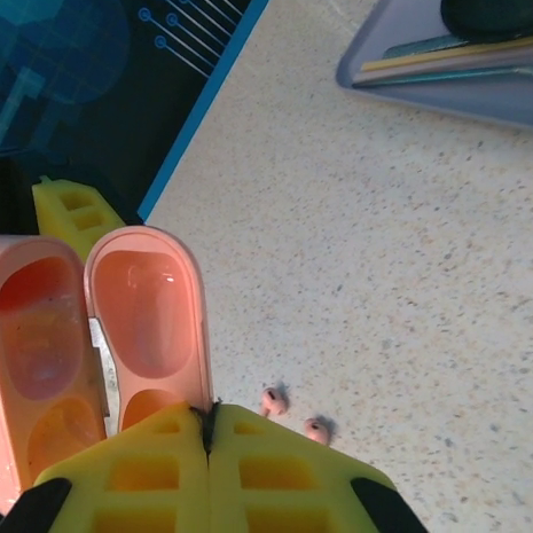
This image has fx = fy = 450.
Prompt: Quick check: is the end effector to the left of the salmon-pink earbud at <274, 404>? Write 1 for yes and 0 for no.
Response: 1

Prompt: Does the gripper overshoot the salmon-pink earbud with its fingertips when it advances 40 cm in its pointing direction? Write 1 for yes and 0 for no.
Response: 1

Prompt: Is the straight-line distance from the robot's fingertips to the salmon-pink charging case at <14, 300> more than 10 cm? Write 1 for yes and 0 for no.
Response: 0

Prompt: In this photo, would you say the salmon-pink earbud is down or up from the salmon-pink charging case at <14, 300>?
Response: down

